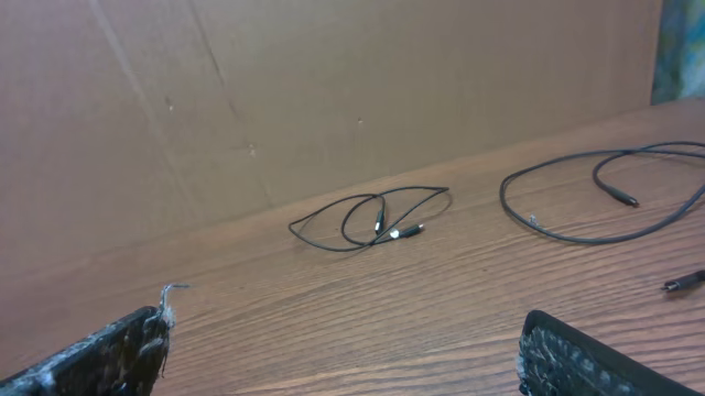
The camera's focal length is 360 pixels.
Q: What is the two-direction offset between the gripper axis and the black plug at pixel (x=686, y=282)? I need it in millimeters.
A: right 267 millimeters, down 108 millimeters
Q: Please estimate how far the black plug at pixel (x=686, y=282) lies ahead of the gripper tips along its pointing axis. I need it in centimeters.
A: approx. 15.8 centimeters
